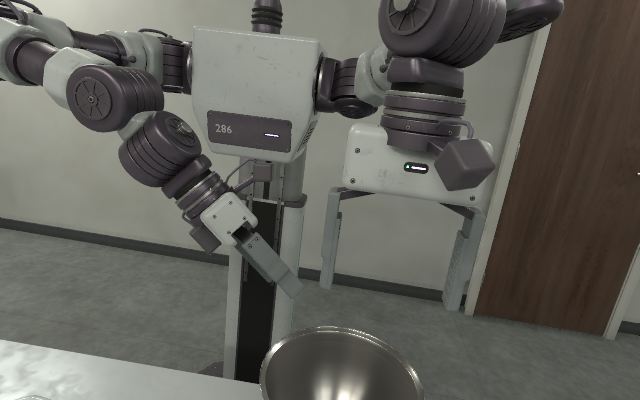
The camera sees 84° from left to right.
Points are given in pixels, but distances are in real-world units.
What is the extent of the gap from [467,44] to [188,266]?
2.47m

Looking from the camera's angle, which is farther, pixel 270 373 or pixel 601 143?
pixel 601 143

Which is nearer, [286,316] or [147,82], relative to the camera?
[147,82]

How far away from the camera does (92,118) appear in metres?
0.39

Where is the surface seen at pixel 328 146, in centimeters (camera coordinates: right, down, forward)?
(5.3, -33.3, 221.8)

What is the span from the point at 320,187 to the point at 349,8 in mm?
1049

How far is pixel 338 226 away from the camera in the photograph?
0.31 meters

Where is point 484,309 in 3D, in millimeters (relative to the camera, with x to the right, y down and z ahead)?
(1040, 693, 2256)

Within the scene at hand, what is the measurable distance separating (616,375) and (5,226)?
4.03 meters

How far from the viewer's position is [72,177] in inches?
98.03

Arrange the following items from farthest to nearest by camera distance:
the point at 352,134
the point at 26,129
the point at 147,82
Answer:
the point at 26,129 > the point at 147,82 > the point at 352,134

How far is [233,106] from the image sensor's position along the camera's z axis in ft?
2.41

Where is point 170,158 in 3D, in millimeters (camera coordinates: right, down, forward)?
(-171, -47, 407)

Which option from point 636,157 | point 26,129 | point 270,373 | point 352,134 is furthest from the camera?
point 26,129

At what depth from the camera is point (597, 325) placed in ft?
7.19

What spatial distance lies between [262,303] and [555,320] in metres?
2.05

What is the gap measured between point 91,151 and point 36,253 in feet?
2.49

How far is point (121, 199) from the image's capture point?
2487 millimetres

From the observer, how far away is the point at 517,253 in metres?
2.14

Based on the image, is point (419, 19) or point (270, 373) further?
point (270, 373)

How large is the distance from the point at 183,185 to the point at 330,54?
1.86 m

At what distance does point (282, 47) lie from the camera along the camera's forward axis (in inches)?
27.30

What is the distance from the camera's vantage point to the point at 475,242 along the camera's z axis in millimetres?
300
